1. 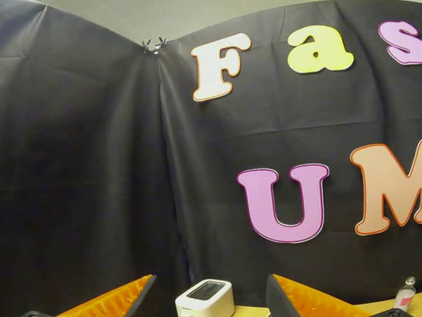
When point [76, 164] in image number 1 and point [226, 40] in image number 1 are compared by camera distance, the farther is point [226, 40] in image number 1.
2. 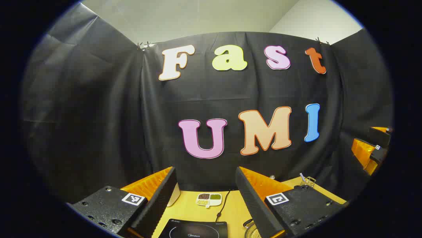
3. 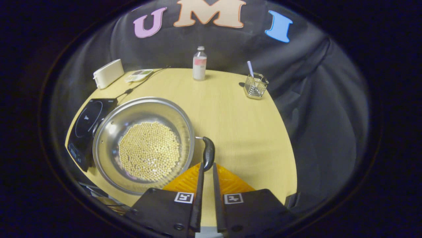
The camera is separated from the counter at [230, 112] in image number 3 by 37 cm.
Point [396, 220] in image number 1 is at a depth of 50 cm.
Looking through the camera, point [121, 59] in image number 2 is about 59 cm away.
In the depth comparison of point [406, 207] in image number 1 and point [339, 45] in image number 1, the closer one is point [406, 207] in image number 1.
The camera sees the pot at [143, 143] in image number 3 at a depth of 24 cm.
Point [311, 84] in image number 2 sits 64 cm from the camera.
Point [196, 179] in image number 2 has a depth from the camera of 76 cm.
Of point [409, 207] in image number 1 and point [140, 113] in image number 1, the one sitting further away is point [140, 113] in image number 1.
